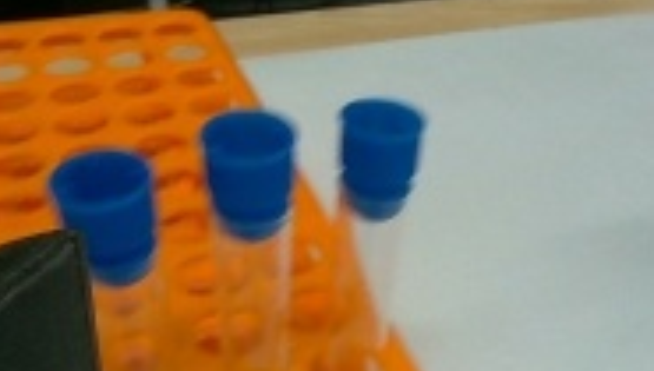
Prompt: Along the camera's viewing axis, how much farther is point (40, 33) than point (129, 132)?
1) 2 cm
2) 6 cm
3) 3 cm
Response: 2

Prompt: What's the distance from my viewpoint to point (323, 305)?
1) 31 cm
2) 13 cm
3) 20 cm
Response: 3

Prompt: Need depth of point (334, 19) from the camera.
1) 52 cm
2) 91 cm
3) 30 cm
Response: 1

